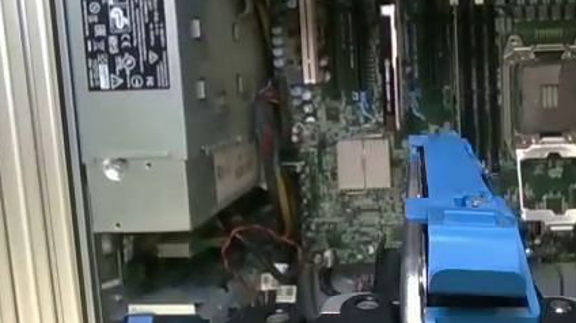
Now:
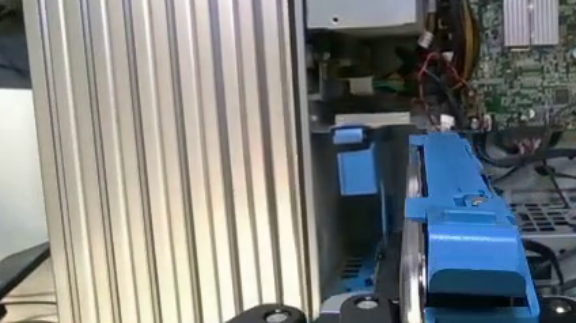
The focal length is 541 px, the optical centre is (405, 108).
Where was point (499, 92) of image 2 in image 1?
[339, 230]
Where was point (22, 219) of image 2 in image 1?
out of view
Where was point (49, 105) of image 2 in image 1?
out of view
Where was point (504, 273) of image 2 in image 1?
on the gripper
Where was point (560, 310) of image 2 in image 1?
on the gripper
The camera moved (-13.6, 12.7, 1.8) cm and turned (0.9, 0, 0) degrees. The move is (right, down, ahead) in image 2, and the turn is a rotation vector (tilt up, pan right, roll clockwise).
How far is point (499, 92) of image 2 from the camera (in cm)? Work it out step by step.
Match in image 1: (339, 230)
Lens distortion: small
Corrected for the turn = (339, 230) rotated by (-0.9, 0, 0) degrees = (339, 239)
Disparity in x = 339 − 499 = -160 px
Pixels from centre = 339 − 405 = -66 px
Depth = (focal length × move right − pixels from centre × move ahead) / disparity = (541 × (-13.6) − (-66) × 1.8) / (-160) = (-7357.6 − (-118.8)) / (-160) = -7238.8 / (-160) = 45.2 cm
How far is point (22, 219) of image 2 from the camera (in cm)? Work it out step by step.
Match in image 1: out of view, so can't triangulate
Depth by eye ≈ 60.1 cm
